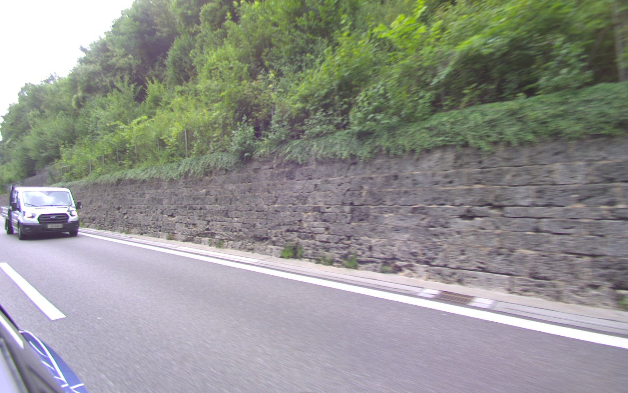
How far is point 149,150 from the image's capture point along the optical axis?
1566 centimetres

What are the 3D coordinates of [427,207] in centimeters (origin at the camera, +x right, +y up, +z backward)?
(210, -20, -582)

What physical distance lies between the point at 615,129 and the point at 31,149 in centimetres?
5142

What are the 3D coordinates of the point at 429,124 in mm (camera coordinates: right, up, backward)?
(2284, 1300, -6205)

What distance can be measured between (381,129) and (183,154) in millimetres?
9445

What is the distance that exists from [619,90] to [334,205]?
485cm

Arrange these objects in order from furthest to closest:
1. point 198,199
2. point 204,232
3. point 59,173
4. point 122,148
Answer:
point 59,173 > point 122,148 > point 198,199 > point 204,232

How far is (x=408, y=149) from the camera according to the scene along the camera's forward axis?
20.8 ft

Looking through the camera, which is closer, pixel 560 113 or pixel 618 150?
pixel 618 150

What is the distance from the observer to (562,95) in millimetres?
4895

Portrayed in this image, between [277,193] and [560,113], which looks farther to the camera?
[277,193]

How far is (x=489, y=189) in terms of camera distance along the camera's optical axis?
5.32 metres

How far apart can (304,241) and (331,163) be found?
73.0 inches

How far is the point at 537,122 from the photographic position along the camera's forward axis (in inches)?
198

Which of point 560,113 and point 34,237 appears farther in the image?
point 34,237

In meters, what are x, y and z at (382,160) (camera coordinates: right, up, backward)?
(1.53, 0.70, -6.77)

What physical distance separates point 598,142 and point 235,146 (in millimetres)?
8424

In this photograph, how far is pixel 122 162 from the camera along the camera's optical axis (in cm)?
1728

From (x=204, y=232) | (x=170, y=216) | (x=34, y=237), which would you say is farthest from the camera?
(x=34, y=237)

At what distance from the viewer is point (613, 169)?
4384mm

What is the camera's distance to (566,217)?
4.51m

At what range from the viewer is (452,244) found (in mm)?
5450

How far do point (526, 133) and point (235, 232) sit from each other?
285 inches
